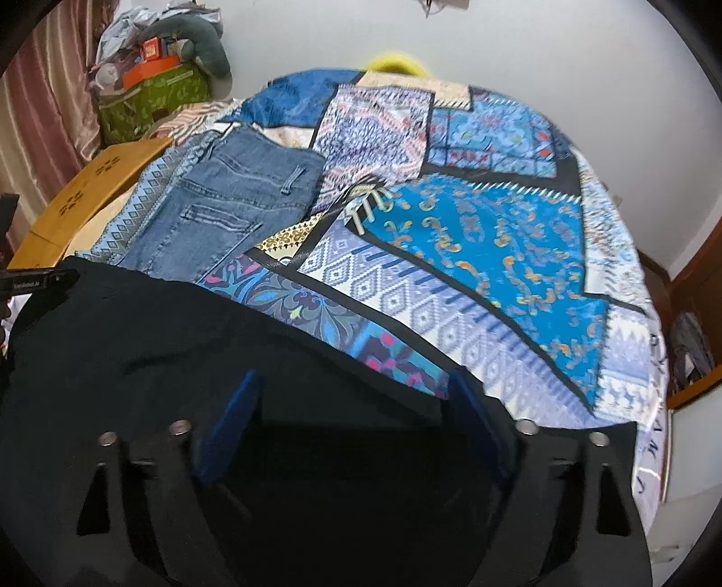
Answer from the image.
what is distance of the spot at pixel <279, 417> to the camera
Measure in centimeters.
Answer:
10.9 centimeters
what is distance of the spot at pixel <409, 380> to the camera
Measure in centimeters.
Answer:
13.4 centimeters
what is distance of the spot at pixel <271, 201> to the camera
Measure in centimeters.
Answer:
29.1 centimeters
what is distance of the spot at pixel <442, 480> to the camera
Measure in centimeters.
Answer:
10.9 centimeters
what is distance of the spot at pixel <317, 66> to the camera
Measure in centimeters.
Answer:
93.0 centimeters
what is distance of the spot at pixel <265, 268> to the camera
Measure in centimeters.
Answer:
15.2 centimeters
